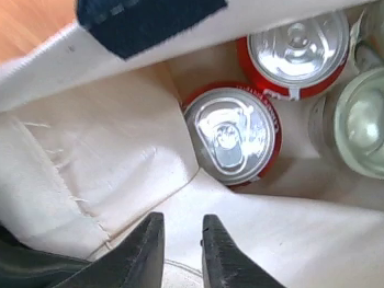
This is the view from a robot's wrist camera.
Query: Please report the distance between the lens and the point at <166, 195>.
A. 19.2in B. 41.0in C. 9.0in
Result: C. 9.0in
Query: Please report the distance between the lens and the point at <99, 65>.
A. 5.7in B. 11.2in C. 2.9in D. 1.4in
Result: A. 5.7in
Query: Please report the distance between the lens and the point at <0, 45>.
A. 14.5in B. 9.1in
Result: A. 14.5in
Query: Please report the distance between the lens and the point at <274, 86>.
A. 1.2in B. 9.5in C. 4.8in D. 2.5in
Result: B. 9.5in
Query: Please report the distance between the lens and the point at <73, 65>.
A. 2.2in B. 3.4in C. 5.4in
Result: C. 5.4in
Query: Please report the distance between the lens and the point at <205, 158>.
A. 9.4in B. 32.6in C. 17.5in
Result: A. 9.4in
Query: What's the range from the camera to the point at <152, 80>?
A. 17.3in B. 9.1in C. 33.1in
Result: B. 9.1in
